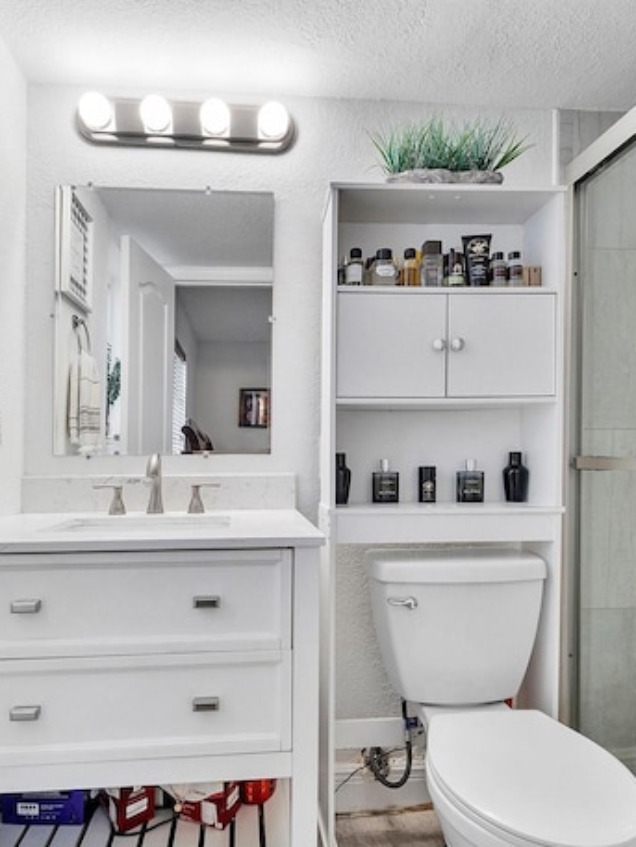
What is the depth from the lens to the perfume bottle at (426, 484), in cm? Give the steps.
Edges: (427, 465), (427, 504)
True span across the view ≈ 12.1 cm
Apparent span = 504 - 465 = 39 px
Focal length ≈ 640 px
Distance from the camera = focal length * true span / apparent span = 640 * 12.1 / 39 = 198.6 cm
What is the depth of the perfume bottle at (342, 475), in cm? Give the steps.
Edges: (342, 452), (342, 505)
True span across the view ≈ 16.0 cm
Apparent span = 505 - 452 = 53 px
Distance from the camera = focal length * true span / apparent span = 640 * 16.0 / 53 = 193.2 cm
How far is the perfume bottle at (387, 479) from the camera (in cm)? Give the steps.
Edges: (385, 459), (385, 504)
True span across the view ≈ 13.9 cm
Apparent span = 504 - 459 = 45 px
Distance from the camera = focal length * true span / apparent span = 640 * 13.9 / 45 = 197.7 cm
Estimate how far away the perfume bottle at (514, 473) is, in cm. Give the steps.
Edges: (516, 450), (516, 503)
True span across the view ≈ 16.4 cm
Apparent span = 503 - 450 = 53 px
Distance from the camera = focal length * true span / apparent span = 640 * 16.4 / 53 = 198.0 cm
